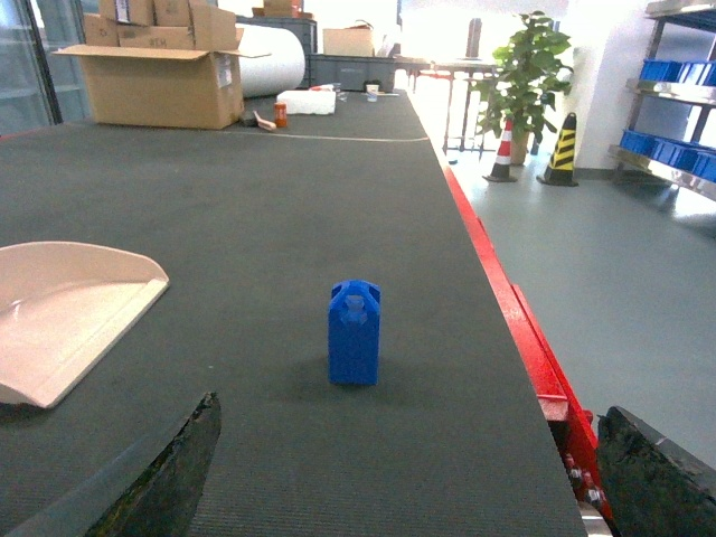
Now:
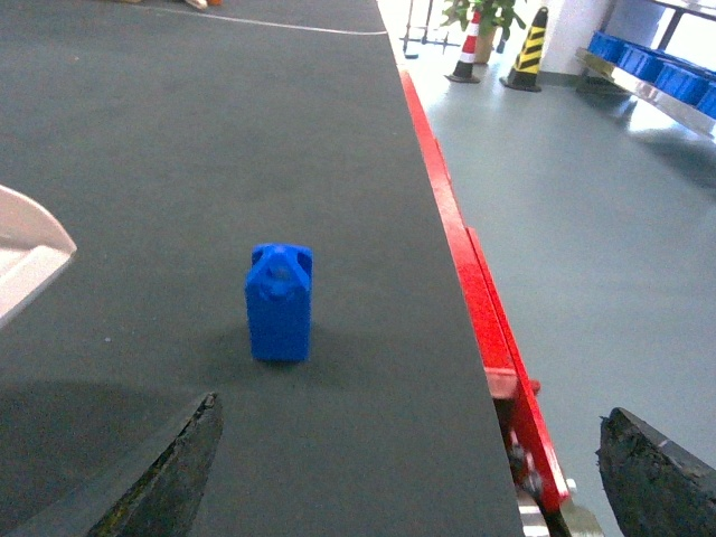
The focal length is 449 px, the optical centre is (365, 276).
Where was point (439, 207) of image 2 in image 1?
[485, 269]
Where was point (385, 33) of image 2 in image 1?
[427, 138]
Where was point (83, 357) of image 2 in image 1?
[192, 379]
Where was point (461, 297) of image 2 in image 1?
[510, 337]
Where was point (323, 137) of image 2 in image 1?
[379, 218]
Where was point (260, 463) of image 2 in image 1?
[340, 461]
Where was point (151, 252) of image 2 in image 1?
[241, 305]
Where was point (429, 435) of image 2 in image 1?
[488, 444]
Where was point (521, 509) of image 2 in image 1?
[584, 516]
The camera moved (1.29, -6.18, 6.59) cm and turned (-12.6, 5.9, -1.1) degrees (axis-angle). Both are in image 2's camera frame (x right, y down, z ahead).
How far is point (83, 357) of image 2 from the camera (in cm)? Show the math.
In image 1: (192, 379)
Lens distortion: small
Corrected for the turn = (192, 379) rotated by (12.6, -5.9, 1.1) degrees = (141, 277)
Disparity in y = 277 - 357 = -80 px
Pixels from centre = 277 - 276 = 1 px
Depth = (focal length * move down - pixels from centre * move ahead) / disparity = (449 * (-6.18) - 1 * 6.59) / (-80) = (-2774.82 - 6.59) / (-80) = -2781.41 / (-80) = 34.8 cm
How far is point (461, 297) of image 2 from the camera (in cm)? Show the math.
In image 1: (510, 337)
Lens distortion: small
Corrected for the turn = (510, 337) rotated by (12.6, -5.9, 1.1) degrees = (459, 240)
Disparity in y = 240 - 297 = -57 px
Pixels from centre = 240 - 276 = -36 px
Depth = (focal length * move down - pixels from centre * move ahead) / disparity = (449 * (-6.18) - (-36) * 6.59) / (-57) = (-2774.82 - (-237.24)) / (-57) = -2537.58 / (-57) = 44.5 cm
